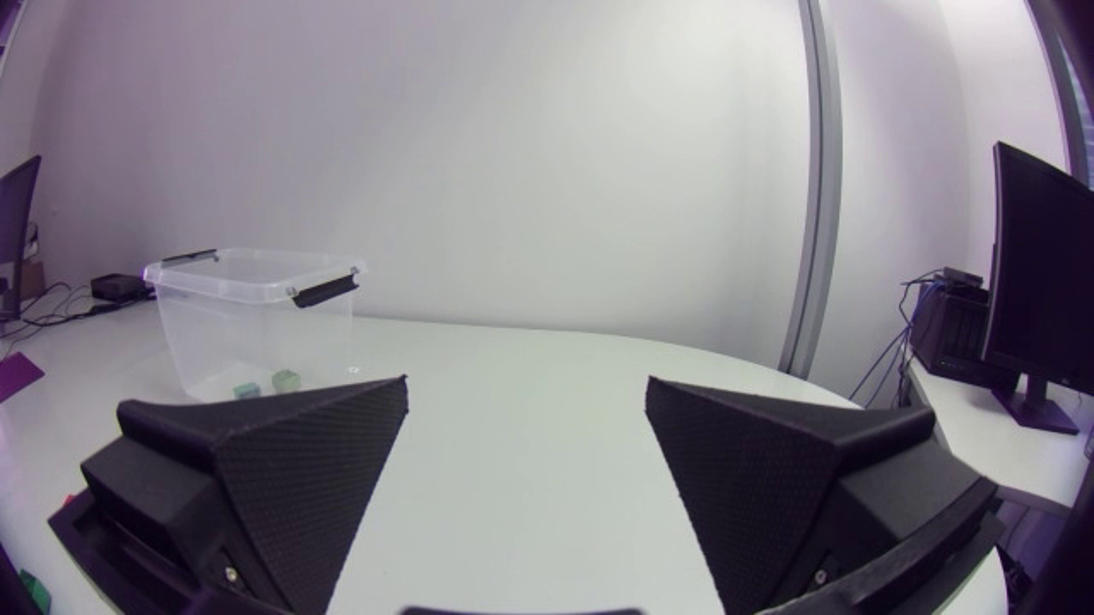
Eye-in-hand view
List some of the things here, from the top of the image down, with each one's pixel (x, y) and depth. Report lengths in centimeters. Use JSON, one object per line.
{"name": "clear plastic storage box", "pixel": [236, 322], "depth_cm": 29.9}
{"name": "small green block", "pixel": [284, 381], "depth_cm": 32.6}

